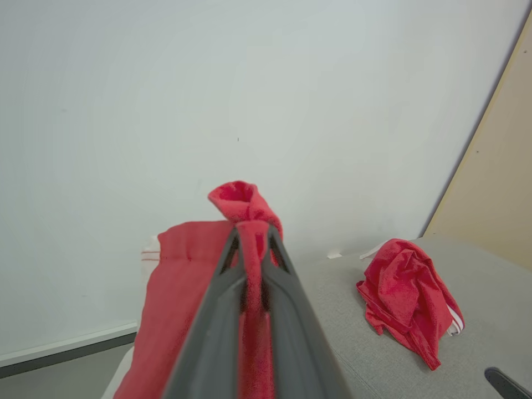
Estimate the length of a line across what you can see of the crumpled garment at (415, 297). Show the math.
Physical size ≈ 14.8 cm
Edges: (390, 334), (435, 269)
Size in pixels = √((435 - 390)² + (334 - 269)²) = 79 px
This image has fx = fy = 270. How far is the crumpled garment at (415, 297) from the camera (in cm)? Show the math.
Distance from the camera = focal length × physical size / size in pixels = 270 × 14.8 / 79 = 50.6 cm
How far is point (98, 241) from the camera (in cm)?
57.7
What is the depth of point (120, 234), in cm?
59.8
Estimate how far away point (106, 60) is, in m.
0.46
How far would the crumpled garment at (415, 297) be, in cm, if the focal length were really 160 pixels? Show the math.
Distance from the camera = focal length × physical size / size in pixels = 160 × 14.8 / 79 = 30.0 cm
